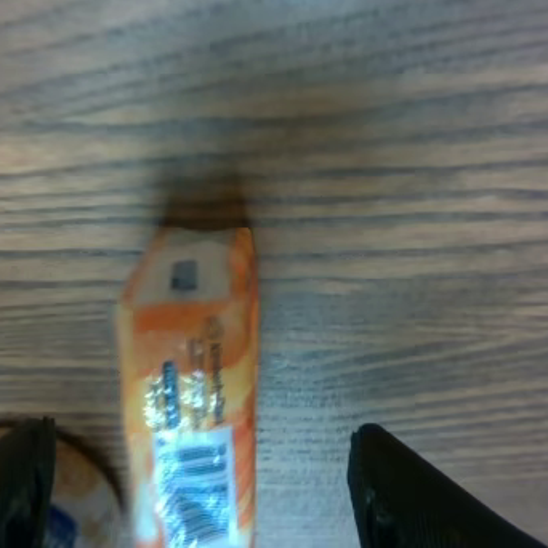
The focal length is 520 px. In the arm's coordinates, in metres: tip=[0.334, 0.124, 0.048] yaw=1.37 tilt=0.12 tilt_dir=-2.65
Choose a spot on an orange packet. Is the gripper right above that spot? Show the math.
Orange packet: at (189, 300)
Spot straight below the gripper: (206, 430)
Error right in the picture: about -0.004 m
Error up in the picture: about 0.025 m
Picture right, in the arm's axes = (cos(yaw), sin(yaw)) = (cos(1.37), sin(1.37)) = (0.199, 0.980)
Picture up, in the arm's axes = (-sin(yaw), cos(yaw)) = (-0.980, 0.199)
Move = error right * picture right + error up * picture up = -0.004 * (0.199, 0.980) + 0.025 * (-0.980, 0.199) = (-0.025, 0.001) m
New position = tip + move = (0.334, 0.124) + (-0.025, 0.001) = (0.309, 0.125) m
Length of the move = sqrt((-0.025)^2 + 0.001^2) = 0.025 m
Lined up (within 0.02 m)? 0.025 >= 0.02, so no
